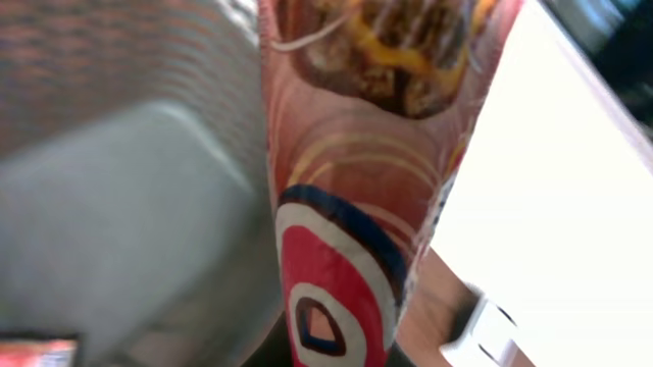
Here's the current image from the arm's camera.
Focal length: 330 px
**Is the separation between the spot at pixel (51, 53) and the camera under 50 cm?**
Yes.

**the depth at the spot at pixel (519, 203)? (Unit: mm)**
It's roughly 528 mm from the lens.

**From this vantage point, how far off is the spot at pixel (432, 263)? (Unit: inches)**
Looks like 26.1 in.

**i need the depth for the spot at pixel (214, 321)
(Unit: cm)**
39.9 cm, roughly.

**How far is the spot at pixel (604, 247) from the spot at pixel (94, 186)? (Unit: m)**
approx 0.697 m

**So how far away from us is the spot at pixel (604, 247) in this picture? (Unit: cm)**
That's 48.8 cm.

